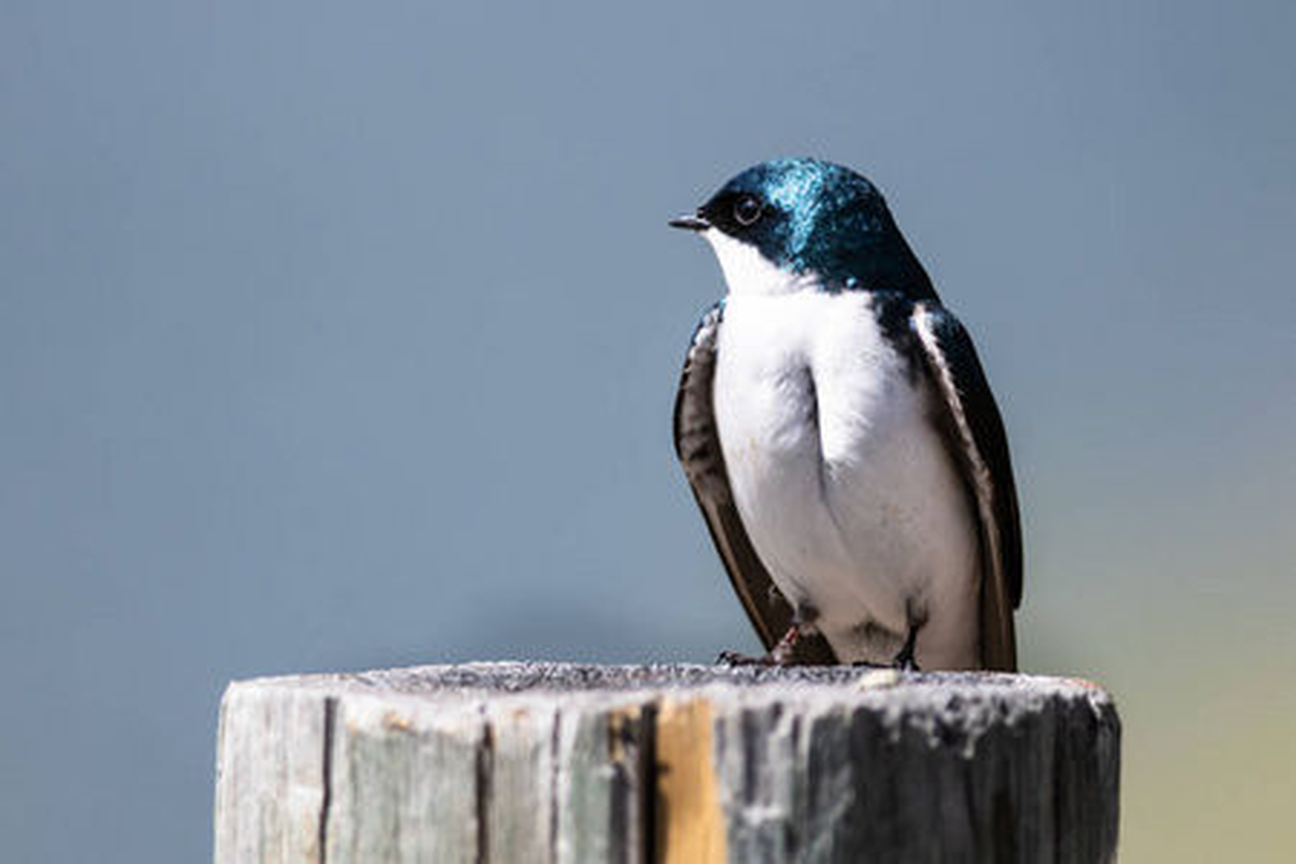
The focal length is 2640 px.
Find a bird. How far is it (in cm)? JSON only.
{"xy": [848, 436], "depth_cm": 46.0}
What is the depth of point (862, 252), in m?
0.471
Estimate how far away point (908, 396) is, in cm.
46.3
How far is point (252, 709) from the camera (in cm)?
32.6
